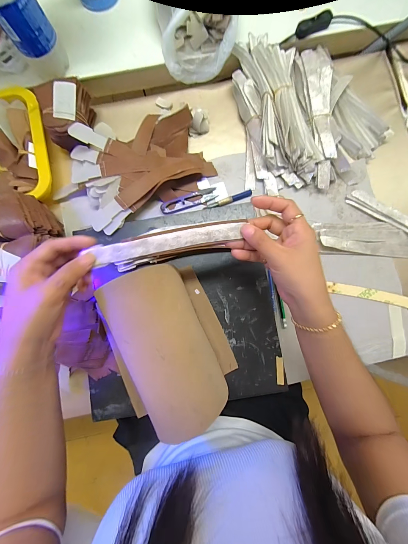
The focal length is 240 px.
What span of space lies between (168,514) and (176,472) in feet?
0.101

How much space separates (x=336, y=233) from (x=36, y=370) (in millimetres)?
448

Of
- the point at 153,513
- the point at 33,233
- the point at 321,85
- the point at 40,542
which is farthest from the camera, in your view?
the point at 321,85

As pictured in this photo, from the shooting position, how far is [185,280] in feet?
1.198

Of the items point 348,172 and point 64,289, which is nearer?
point 64,289

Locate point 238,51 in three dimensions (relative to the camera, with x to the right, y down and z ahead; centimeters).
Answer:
(5.8, -36.9, 39.7)

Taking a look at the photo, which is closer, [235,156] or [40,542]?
[40,542]

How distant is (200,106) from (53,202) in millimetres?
316

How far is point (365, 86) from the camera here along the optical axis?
434 mm

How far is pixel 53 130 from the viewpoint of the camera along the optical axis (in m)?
0.370

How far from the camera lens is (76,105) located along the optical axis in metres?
0.376

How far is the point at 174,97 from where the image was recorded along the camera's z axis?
0.435m

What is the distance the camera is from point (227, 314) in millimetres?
374

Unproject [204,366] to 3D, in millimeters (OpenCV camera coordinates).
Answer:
(1, 107, 267)

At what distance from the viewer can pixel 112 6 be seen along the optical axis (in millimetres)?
417

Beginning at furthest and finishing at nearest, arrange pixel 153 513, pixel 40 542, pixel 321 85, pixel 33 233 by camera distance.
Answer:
pixel 321 85
pixel 33 233
pixel 40 542
pixel 153 513

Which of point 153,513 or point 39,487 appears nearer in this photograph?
point 153,513

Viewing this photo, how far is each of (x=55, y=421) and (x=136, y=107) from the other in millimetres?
504

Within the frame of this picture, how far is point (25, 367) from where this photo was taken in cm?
23.2

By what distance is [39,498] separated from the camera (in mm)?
260

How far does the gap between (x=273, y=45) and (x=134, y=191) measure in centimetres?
33.6

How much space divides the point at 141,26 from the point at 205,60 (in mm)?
130

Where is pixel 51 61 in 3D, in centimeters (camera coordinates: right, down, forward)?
(-25.2, -34.6, 39.0)
